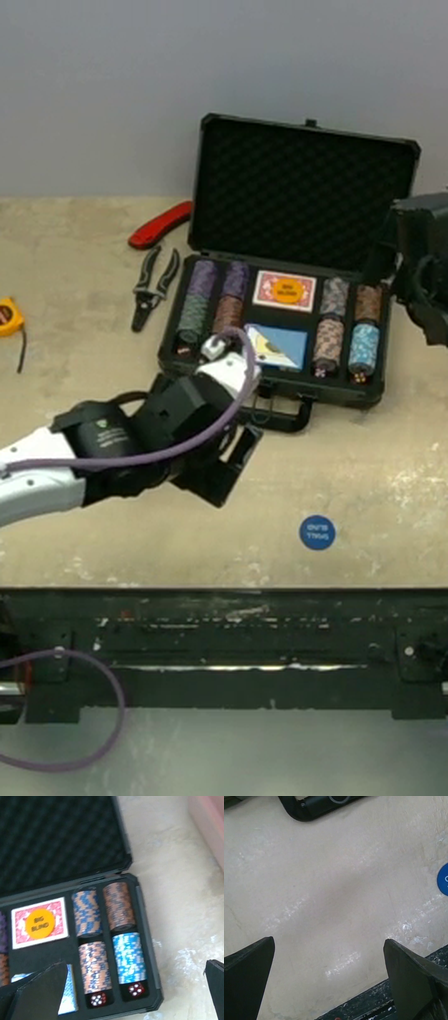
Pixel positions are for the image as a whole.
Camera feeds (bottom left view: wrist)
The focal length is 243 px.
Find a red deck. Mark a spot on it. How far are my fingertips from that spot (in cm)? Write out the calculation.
Where the fingertips would meet: at (136, 964), depth ≈ 14.6 cm
Red deck: at (24, 935), depth ≈ 37.8 cm
Ahead = object depth - fingertip depth = 37.8 - 14.6 = 23.2 cm
Right of the fingertips ≈ -17.8 cm
Down from the fingertips ≈ 1.2 cm
Straight-line distance = sqrt(ahead^2 + right^2 + down^2) = sqrt(23.2^2 + (-17.8)^2 + 1.2^2) = 29.3 cm
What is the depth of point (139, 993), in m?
0.344
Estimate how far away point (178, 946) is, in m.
0.401
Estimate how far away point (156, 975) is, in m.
0.344
